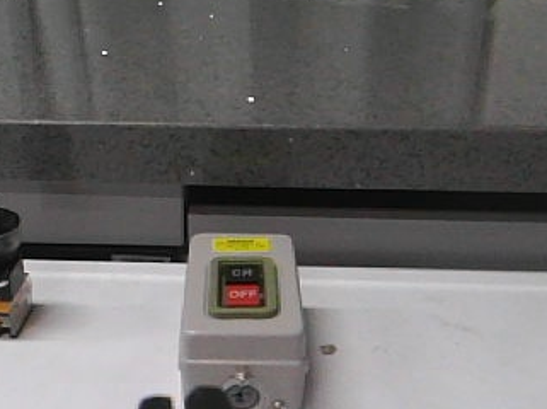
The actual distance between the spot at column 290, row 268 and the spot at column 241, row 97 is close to 0.15 m.
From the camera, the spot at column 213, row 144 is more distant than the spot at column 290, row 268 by 0.07 m.
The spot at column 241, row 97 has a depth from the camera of 0.54 m.
